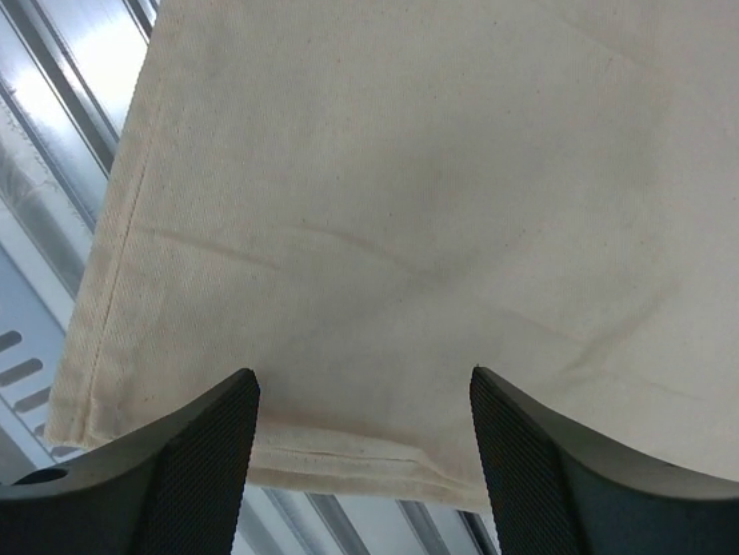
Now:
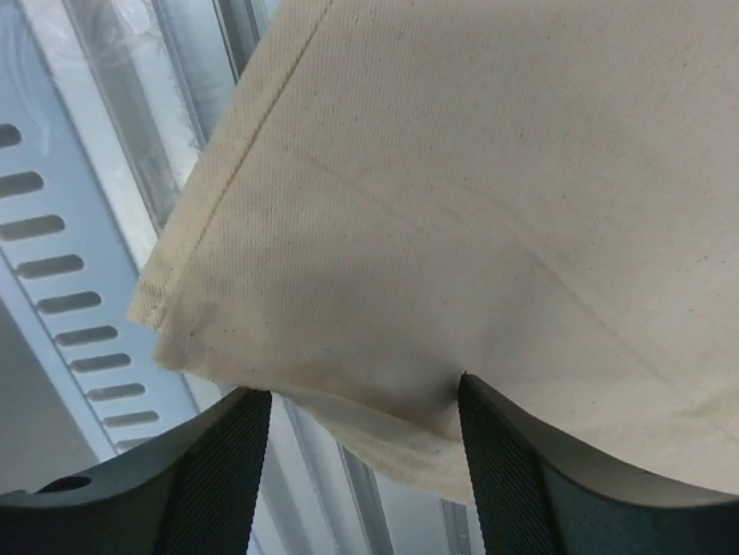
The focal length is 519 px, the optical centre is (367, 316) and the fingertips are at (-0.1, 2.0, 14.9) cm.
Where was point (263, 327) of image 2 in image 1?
[178, 382]
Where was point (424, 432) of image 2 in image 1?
[344, 435]
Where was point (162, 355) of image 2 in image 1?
[98, 425]
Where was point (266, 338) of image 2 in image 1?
[183, 391]
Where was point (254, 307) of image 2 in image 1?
[164, 366]
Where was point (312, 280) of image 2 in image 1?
[205, 328]
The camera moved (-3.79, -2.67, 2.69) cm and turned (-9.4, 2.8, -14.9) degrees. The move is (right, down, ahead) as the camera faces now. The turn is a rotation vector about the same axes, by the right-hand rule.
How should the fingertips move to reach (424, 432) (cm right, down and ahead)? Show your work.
In image 1: (344, 435)
Lens distortion: small
With the camera's turn undone = (344, 435) rotated by (9.4, -2.8, 14.9) degrees = (301, 336)
Disparity in x = 301 - 424 = -123 px
Pixels from centre = 301 - 367 = -66 px
Depth = (focal length * move right - pixels from centre * move ahead) / disparity = (519 * (-3.79) - (-66) * 2.69) / (-123) = (-1967.01 - (-177.54)) / (-123) = -1789.47 / (-123) = 14.5 cm
Right of the camera = (x - centre x) * depth / focal length = (424 - 367) * 14.5 / 519 = 1.6 cm
Down from the camera = (y - centre y) * depth / focal length = (432 - 316) * 14.5 / 519 = 3.2 cm
Offset = (right, down, depth) - fingertips = (1.6, 3.2, 14.5) - (-0.1, 2.0, 14.9) = (1.7, 1.2, -0.4) cm
Between the fingers? yes
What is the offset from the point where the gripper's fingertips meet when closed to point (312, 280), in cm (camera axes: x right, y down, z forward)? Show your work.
In image 1: (205, 328)
Lens distortion: small
With the camera's turn undone = (205, 328) rotated by (9.4, -2.8, 14.9) degrees = (188, 196)
Disparity in x = 188 - 312 = -124 px
Pixels from centre = 188 - 367 = -179 px
Depth = (focal length * move right - pixels from centre * move ahead) / disparity = (519 * (-3.79) - (-179) * 2.69) / (-124) = (-1967.01 - (-481.51)) / (-124) = -1485.5 / (-124) = 12.0 cm
Right of the camera = (x - centre x) * depth / focal length = (312 - 367) * 12.0 / 519 = -1.3 cm
Down from the camera = (y - centre y) * depth / focal length = (280 - 316) * 12.0 / 519 = -0.8 cm
Offset = (right, down, depth) - fingertips = (-1.3, -0.8, 12.0) - (-0.1, 2.0, 14.9) = (-1.2, -2.8, -2.9) cm
Between the fingers? no
